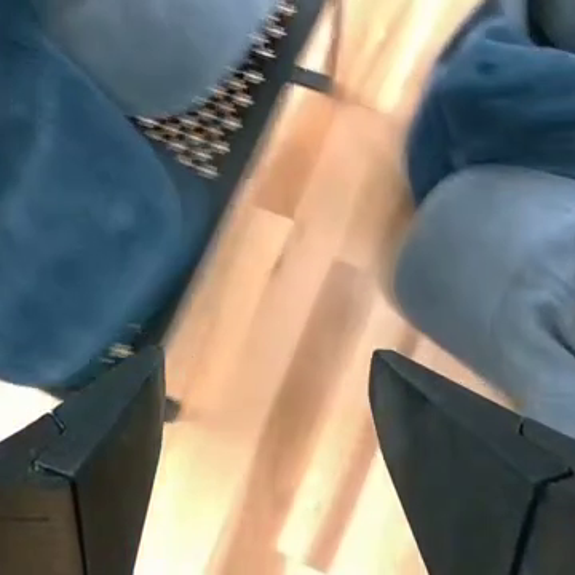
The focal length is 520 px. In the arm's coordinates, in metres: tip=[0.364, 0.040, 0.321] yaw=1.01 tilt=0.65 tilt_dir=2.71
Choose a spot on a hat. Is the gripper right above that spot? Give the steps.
Hat: pixel (563, 281)
Going straight down, the gripper lands at: (274, 433)
Gap right in the image ≈ 0.190 m
Gap up in the image ≈ 0.090 m
Image right, in the arm's axes = (cos(yaw), sin(yaw)) = (cos(1.01), sin(1.01)) = (0.532, 0.847)
Image up, in the arm's axes = (-sin(yaw), cos(yaw)) = (-0.847, 0.532)
Move = gap right × image right + gap up × image up = 0.190 × (0.532, 0.847) + 0.090 × (-0.847, 0.532) = (0.025, 0.209) m
Goal = tip + move = (0.364, 0.040) + (0.025, 0.209) = (0.389, 0.249) m
Length of the move = √(0.025² + 0.209²) = 0.210 m
Lined up (within 0.02 m)? 0.210 ≥ 0.02, so no
